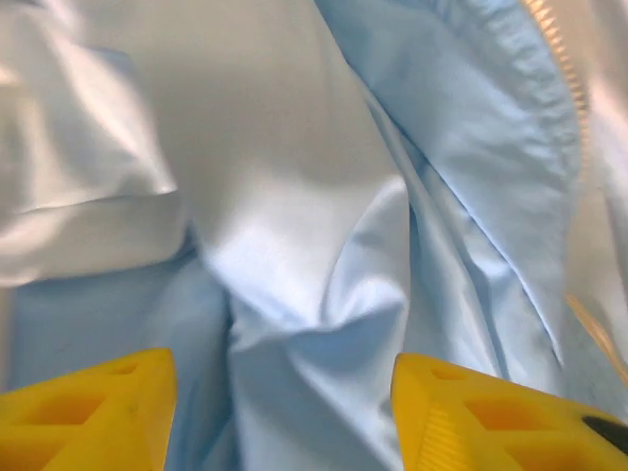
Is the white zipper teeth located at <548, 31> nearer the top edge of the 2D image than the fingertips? Yes.
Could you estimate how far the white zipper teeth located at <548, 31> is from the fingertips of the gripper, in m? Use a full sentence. The Euclidean distance from the gripper fingertips to the white zipper teeth located at <548, 31> is 0.132 meters.
